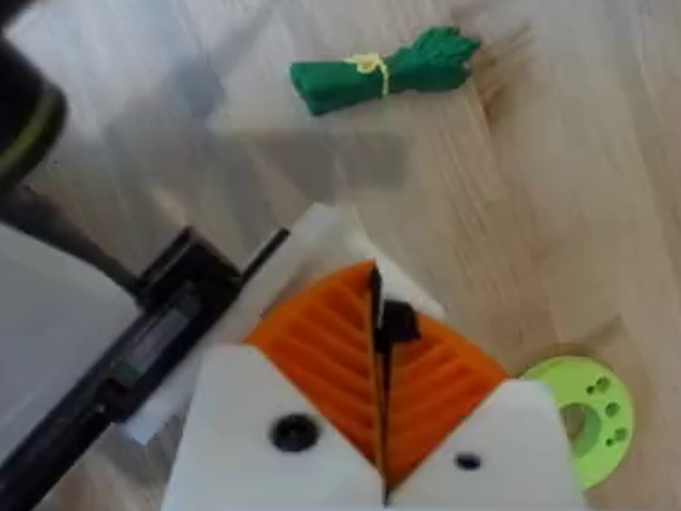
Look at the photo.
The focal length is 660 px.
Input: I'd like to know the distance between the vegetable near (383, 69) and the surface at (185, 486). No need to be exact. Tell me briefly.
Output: Best guess: 272 mm.
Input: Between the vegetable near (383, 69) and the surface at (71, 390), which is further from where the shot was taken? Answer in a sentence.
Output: I think the vegetable near (383, 69).
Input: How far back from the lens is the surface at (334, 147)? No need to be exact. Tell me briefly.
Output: Depth: 377 mm.
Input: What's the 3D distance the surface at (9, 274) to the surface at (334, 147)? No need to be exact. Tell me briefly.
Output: roughly 260 mm
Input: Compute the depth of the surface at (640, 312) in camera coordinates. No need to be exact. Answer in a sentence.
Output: I'd say 427 mm.
